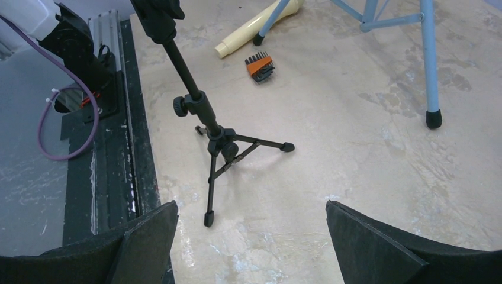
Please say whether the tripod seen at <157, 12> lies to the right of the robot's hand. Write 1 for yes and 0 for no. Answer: 0
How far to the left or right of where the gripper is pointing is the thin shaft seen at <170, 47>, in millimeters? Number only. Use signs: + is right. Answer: -65
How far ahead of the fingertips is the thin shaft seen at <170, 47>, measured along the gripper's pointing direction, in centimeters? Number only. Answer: 12.2
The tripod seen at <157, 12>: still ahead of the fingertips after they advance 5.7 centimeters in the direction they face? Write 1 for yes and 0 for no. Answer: 1
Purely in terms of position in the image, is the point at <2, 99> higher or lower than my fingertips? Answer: higher
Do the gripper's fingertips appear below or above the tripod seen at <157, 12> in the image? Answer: below
